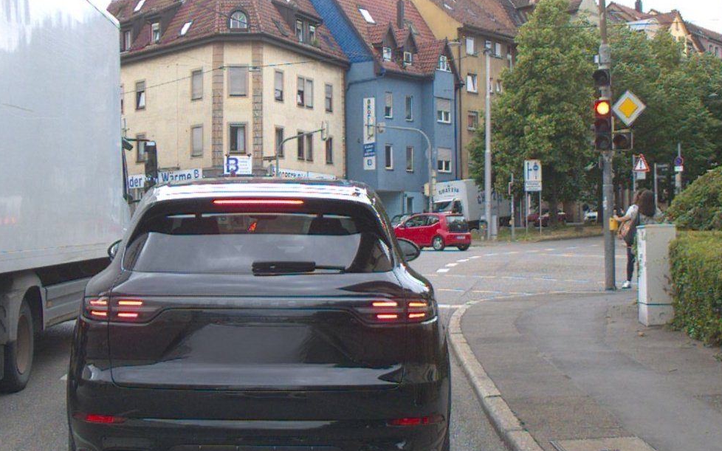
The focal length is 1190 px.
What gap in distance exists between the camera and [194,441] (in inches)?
216

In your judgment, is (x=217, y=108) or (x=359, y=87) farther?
(x=359, y=87)

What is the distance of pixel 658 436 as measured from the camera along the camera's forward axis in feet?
24.7

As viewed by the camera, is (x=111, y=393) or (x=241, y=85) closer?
(x=111, y=393)

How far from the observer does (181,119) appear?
233ft

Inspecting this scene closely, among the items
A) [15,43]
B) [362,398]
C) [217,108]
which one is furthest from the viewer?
[217,108]

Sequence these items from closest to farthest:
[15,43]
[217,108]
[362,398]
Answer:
[362,398] < [15,43] < [217,108]

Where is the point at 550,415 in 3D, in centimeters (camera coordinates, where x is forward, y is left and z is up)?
(830, -128, -124)

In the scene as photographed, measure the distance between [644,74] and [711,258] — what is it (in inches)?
2394

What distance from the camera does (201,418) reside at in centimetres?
547

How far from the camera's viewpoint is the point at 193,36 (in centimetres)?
6977

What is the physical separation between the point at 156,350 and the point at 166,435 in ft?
1.28

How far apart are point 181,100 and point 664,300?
59.8 m

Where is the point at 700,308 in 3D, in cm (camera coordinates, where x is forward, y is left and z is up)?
(1191, -327, -76)

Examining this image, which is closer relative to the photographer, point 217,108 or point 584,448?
point 584,448

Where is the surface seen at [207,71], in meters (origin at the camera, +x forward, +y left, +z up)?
(69.15, 8.97, 8.60)

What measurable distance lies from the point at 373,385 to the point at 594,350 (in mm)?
6226

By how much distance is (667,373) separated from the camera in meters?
9.90

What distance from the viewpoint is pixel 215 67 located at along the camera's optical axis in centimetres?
6857

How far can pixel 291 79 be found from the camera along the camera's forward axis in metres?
72.6

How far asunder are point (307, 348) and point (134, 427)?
0.89 m

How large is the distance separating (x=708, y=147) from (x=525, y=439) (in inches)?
2895

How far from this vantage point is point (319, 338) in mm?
5596
